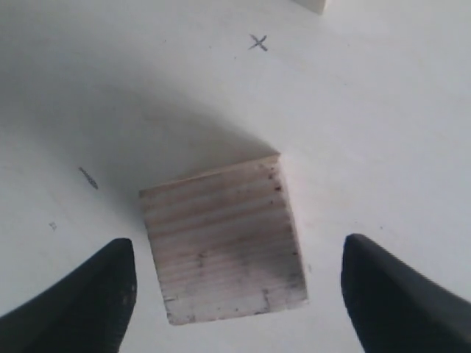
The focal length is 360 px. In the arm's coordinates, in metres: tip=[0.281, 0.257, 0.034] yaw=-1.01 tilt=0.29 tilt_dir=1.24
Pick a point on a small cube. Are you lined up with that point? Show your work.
Small cube: pixel (221, 231)
Spot straight below the gripper: (241, 260)
Error right in the picture ≈ -0.007 m
Error up in the picture ≈ 0.009 m
Picture right, in the arm's axes = (cos(yaw), sin(yaw)) = (cos(-1.01), sin(-1.01)) = (0.532, -0.847)
Picture up, in the arm's axes = (-sin(yaw), cos(yaw)) = (0.847, 0.532)
Move = error right × picture right + error up × picture up = -0.007 × (0.532, -0.847) + 0.009 × (0.847, 0.532) = (0.004, 0.011) m
Goal = tip + move = (0.281, 0.257) + (0.004, 0.011) = (0.285, 0.268) m
Distance to move = √(0.004² + 0.011²) = 0.012 m
Lined up (within 0.02 m)? 0.012 < 0.02, so yes
